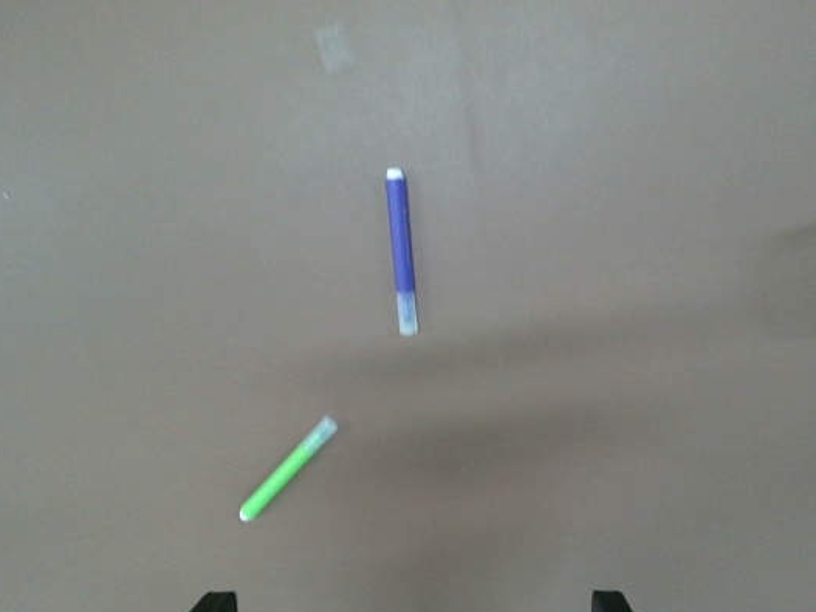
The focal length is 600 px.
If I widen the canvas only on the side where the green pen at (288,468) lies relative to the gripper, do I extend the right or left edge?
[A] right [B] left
[B] left

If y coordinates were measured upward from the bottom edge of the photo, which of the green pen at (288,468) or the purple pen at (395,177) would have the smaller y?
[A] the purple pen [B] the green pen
[B] the green pen

